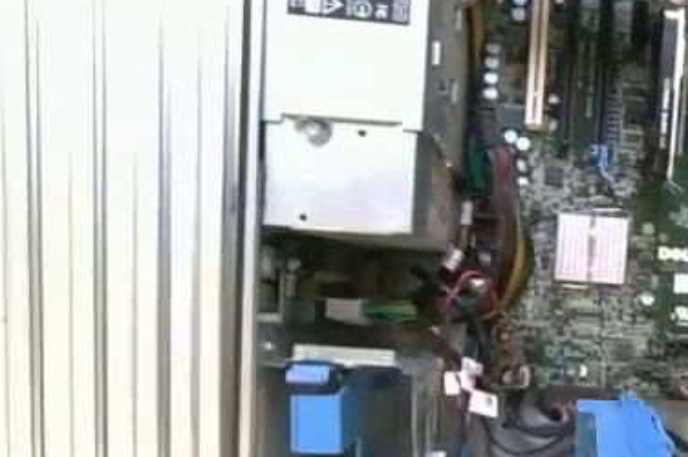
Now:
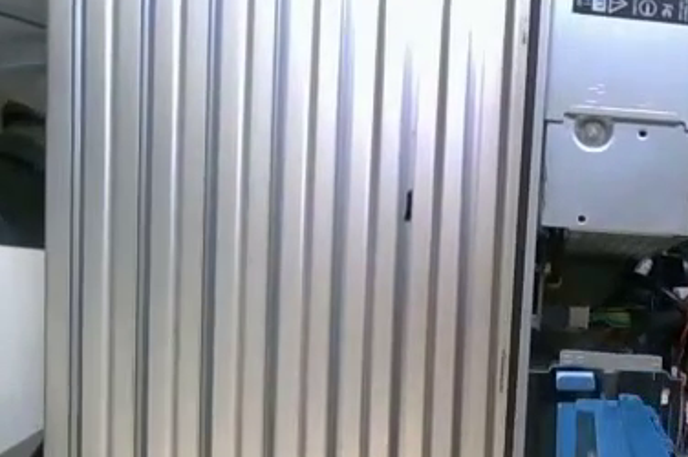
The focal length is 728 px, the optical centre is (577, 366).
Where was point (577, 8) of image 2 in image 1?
[291, 9]
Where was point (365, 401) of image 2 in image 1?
[196, 390]
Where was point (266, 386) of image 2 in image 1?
[99, 375]
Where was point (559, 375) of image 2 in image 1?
[292, 368]
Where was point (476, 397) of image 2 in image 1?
hidden
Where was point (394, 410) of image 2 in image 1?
[225, 398]
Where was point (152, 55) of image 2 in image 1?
out of view
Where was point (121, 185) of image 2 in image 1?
out of view
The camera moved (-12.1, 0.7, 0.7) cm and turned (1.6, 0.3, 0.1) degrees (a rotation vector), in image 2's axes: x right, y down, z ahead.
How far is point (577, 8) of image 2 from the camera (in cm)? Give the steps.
Match in image 1: (291, 9)
Lens distortion: small
With the camera's turn undone = (291, 9) rotated by (-1.6, -0.3, -0.1) degrees = (290, 34)
Disparity in x = 290 − 577 = -287 px
Pixels from centre = 290 − 577 = -287 px
Depth = (focal length × move right − pixels from centre × move ahead) ÷ disparity = (728 × (-12.1) − (-287) × 0.7) ÷ (-287) = (-8808.8 − (-200.9)) ÷ (-287) = -8607.9 ÷ (-287) = 30.0 cm
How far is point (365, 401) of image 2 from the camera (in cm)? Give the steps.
Match in image 1: (196, 390)
Lens distortion: small
With the camera's turn undone = (196, 390) rotated by (-1.6, -0.3, -0.1) degrees = (191, 411)
Disparity in x = 191 − 365 = -174 px
Pixels from centre = 191 − 577 = -386 px
Depth = (focal length × move right − pixels from centre × move ahead) ÷ disparity = (728 × (-12.1) − (-386) × 0.7) ÷ (-174) = (-8808.8 − (-270.2)) ÷ (-174) = -8538.6 ÷ (-174) = 49.1 cm
